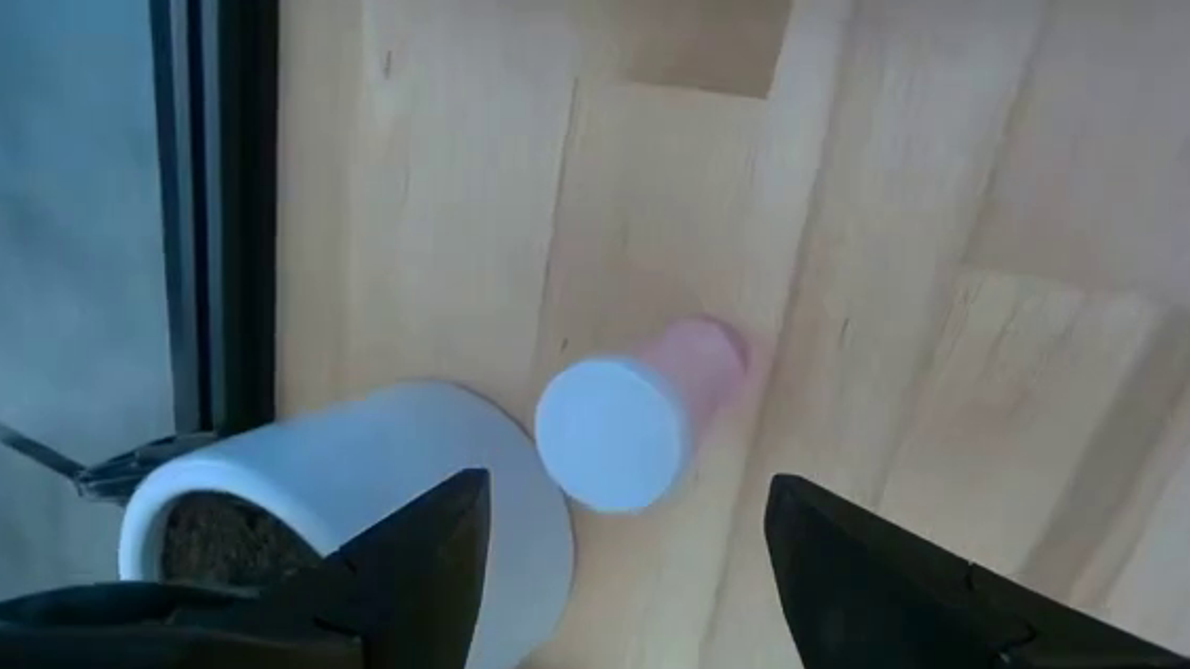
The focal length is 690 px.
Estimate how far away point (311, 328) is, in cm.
22.9
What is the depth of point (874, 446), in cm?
16.0
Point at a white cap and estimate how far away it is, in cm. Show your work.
Position in the image: (612, 421)
Opposite edges: (577, 363), (647, 503)
Apparent size = √((647 - 577)² + (503 - 363)²) = 157 px
Real size ≈ 2.7 cm
Distance = focal length · real size / apparent size = 690 · 2.7 / 157 = 11.9 cm
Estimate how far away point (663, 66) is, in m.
0.157
